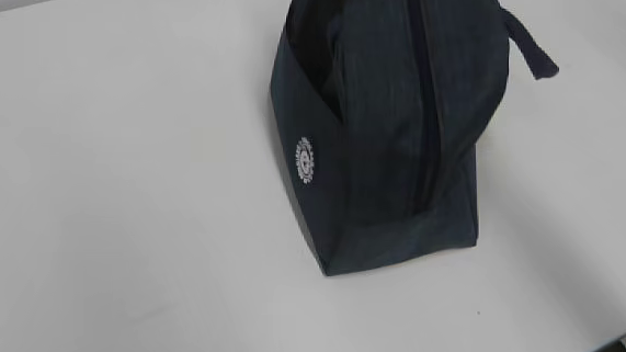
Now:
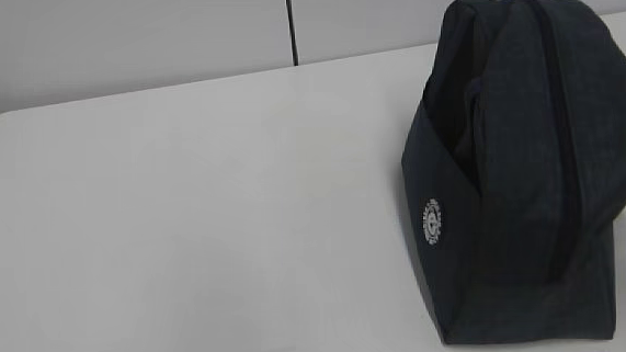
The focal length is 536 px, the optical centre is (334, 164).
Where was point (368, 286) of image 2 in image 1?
[247, 228]
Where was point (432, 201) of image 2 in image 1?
[303, 139]
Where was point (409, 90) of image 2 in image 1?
[273, 2]
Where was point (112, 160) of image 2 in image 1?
out of view
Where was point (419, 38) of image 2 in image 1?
out of view
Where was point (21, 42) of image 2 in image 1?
out of view
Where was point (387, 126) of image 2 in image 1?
[252, 48]
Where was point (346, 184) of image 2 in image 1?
[214, 120]
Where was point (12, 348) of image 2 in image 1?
out of view
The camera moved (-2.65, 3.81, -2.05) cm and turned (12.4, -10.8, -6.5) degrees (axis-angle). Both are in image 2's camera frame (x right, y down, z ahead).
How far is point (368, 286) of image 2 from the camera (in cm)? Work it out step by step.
In image 1: (247, 228)
Lens distortion: small
Corrected for the turn = (247, 228) rotated by (-12.4, 10.8, 6.5) degrees = (334, 344)
Parallax in y = 344 - 286 = 58 px
Pixels from centre = 344 - 164 = 180 px
Depth = (focal length * move down - pixels from centre * move ahead) / parallax = (536 * 3.81 - 180 * (-2.05)) / 58 = (2042.16 - (-369)) / 58 = 2411.16 / 58 = 41.6 cm
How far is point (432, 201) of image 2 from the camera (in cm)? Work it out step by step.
In image 1: (303, 139)
Lens distortion: small
Corrected for the turn = (303, 139) rotated by (-12.4, 10.8, 6.5) degrees = (401, 259)
Parallax in y = 259 - 201 = 58 px
Pixels from centre = 259 - 164 = 95 px
Depth = (focal length * move down - pixels from centre * move ahead) / parallax = (536 * 3.81 - 95 * (-2.05)) / 58 = (2042.16 - (-194.75)) / 58 = 2236.91 / 58 = 38.6 cm
